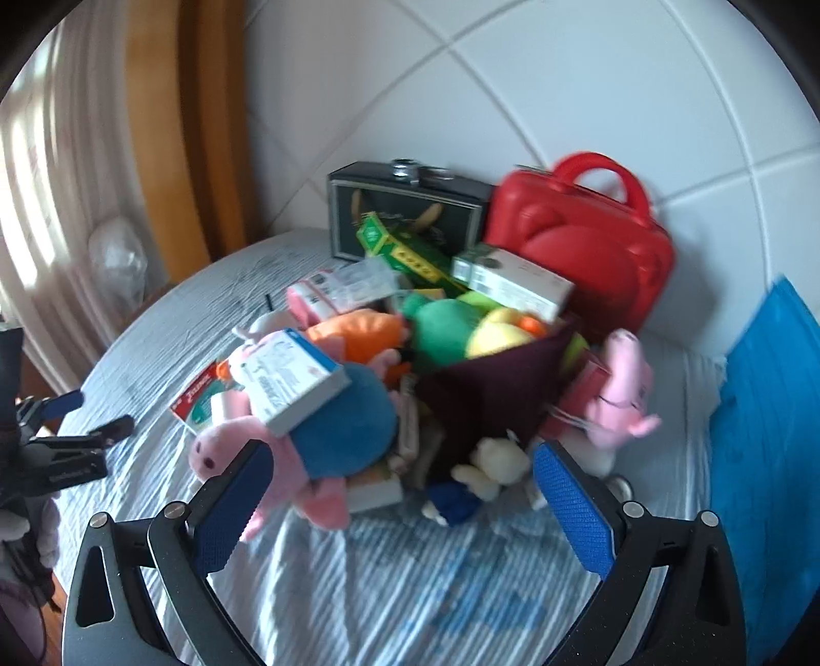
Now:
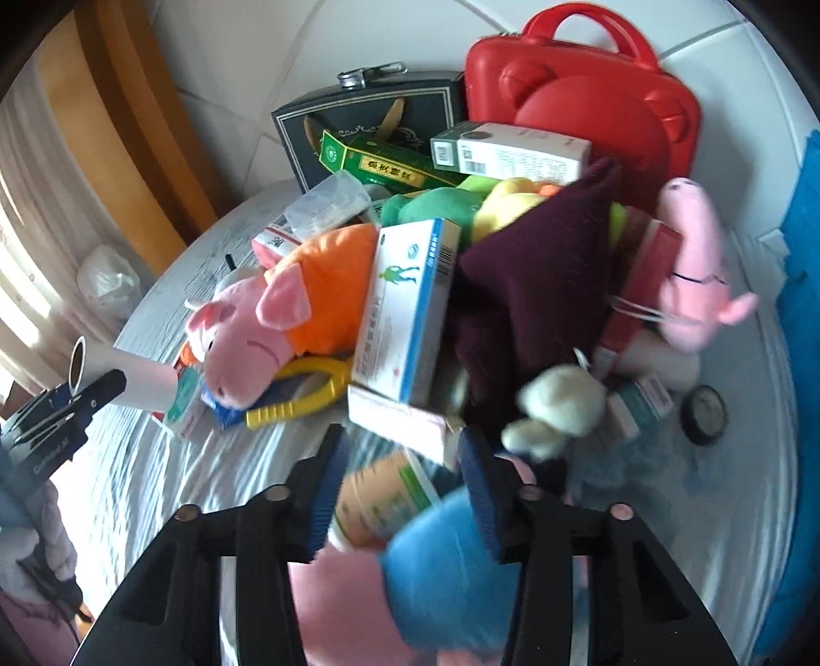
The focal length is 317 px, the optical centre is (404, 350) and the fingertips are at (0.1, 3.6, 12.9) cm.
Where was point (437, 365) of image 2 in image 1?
[423, 424]
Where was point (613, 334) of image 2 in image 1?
[547, 429]
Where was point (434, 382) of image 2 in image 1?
[419, 435]
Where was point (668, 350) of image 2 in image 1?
[588, 445]
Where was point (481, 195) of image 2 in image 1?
[480, 312]
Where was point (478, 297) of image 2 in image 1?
[463, 389]
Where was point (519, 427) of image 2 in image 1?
[464, 468]
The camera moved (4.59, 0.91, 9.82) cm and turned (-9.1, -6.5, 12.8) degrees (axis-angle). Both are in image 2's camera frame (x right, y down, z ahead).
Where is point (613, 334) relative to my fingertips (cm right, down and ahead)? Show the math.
In image 1: (547, 429)
Lens distortion: too large to triangulate
Estimated depth ~ 18.1 cm
Right of the camera ~ 14.2 cm
Down from the camera ~ -1.1 cm
Offset = (right, down, depth) - fingertips = (14.2, -1.1, 18.1) - (0.1, 3.6, 12.9) = (14.1, -4.7, 5.2) cm
Is that point where the fingertips would close? no
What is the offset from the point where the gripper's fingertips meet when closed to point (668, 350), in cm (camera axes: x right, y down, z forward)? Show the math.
In image 1: (588, 445)
Lens distortion: too large to triangulate
Estimated depth ~ 18.8 cm
Right of the camera ~ 21.1 cm
Down from the camera ~ 0.0 cm
Offset = (right, down, depth) - fingertips = (21.1, 0.0, 18.8) - (0.1, 3.6, 12.9) = (21.0, -3.6, 5.9) cm
Is that point where the fingertips would close? no
